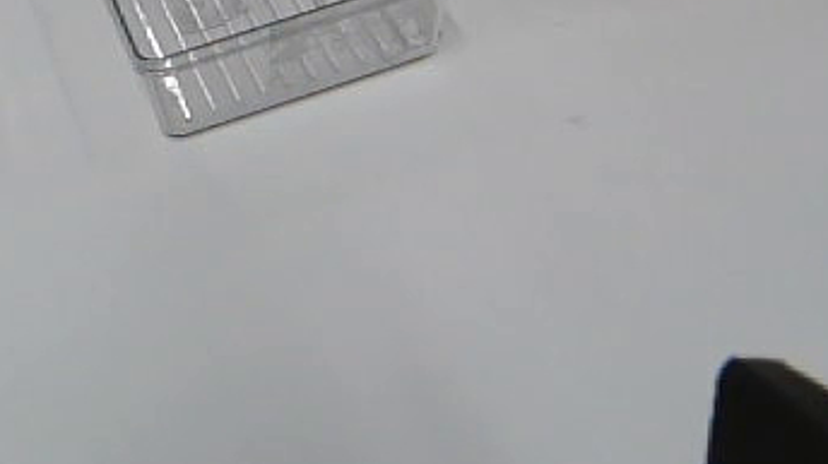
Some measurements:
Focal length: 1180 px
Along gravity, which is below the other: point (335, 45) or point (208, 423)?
Point (208, 423) is lower.

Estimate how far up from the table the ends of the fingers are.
The drop is 24.6 cm.

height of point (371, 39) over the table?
It's 2.2 cm up.

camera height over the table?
The camera is at 35.8 cm.

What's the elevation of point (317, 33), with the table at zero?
Its height is 3.6 cm.

